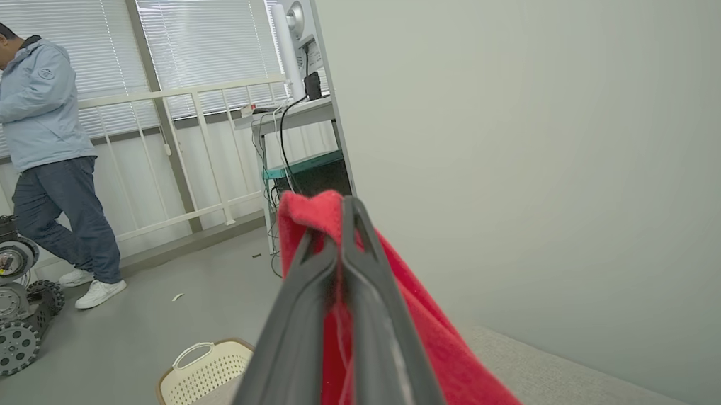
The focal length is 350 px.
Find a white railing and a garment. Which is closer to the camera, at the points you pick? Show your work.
White railing: at (117, 99), depth ≈ 215.3 cm
Garment: at (54, 187), depth ≈ 163.1 cm
Compare the depths: 163.1 < 215.3
Closer to the camera: garment
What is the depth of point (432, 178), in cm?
78.8
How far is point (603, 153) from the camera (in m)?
0.51
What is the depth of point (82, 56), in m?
2.10
